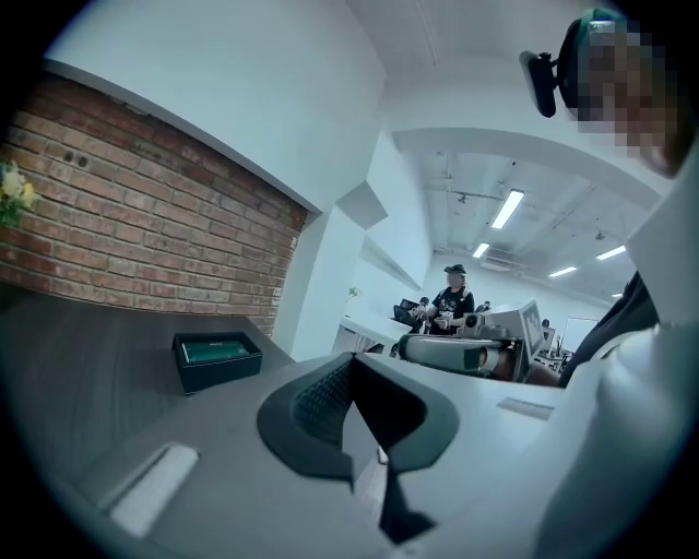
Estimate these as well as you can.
From where this photo was taken, how far away is the surface at (442, 173) in cm? Tell me briefly. Answer: Close to 206.0 cm.
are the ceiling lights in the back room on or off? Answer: They're on.
what depth is the container at (213, 375) at
Use cm. Tell me briefly. Answer: Around 27.0 cm.
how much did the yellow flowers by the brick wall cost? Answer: Can't tell what the flowers cost from a photo.
The surface at (201, 309) or the surface at (375, 162): which one is nearer the camera? Tell me briefly. Answer: The surface at (201, 309) sits closer.
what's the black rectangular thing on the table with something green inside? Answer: It's a small open black box.
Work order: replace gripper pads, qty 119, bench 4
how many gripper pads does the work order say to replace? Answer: The work order says to replace 119 gripper pads.
